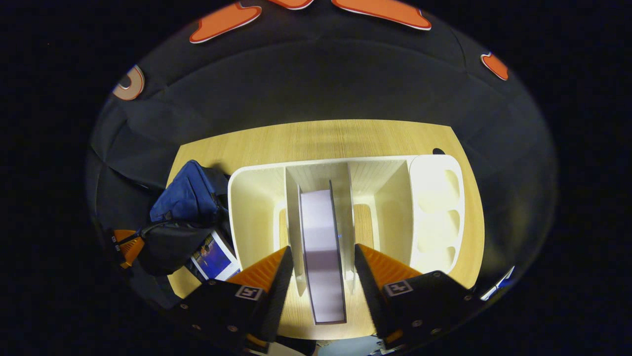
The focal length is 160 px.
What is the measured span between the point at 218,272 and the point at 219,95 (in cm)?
47.0

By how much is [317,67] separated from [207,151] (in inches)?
18.96

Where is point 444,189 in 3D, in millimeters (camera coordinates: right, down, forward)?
(182, 11, 172)

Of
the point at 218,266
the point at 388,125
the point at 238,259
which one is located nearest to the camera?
the point at 238,259

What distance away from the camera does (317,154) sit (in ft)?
1.358

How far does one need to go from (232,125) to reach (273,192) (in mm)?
315

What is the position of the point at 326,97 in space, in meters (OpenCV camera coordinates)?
(0.022, -0.224, 0.319)

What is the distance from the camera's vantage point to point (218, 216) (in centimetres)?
30.2

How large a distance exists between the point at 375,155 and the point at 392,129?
0.401 ft

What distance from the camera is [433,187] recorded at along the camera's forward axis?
17.5 cm

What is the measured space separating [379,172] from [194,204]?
39.6 centimetres

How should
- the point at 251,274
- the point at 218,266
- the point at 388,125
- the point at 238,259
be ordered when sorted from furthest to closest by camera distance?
the point at 388,125 > the point at 218,266 > the point at 238,259 > the point at 251,274

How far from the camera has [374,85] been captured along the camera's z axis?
0.269 meters

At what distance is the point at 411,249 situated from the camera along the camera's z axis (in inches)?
6.37

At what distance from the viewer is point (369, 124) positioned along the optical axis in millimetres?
425

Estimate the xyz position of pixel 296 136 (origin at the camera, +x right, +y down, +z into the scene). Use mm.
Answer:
(-56, -152, 441)

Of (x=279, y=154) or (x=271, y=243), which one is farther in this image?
(x=279, y=154)

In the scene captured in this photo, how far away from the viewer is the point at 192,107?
283 mm

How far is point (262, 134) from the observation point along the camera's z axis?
0.463 m

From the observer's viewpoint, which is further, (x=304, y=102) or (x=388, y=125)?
(x=388, y=125)

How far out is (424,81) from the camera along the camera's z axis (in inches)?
8.52

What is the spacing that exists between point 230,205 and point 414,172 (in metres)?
0.256

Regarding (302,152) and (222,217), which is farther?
(302,152)
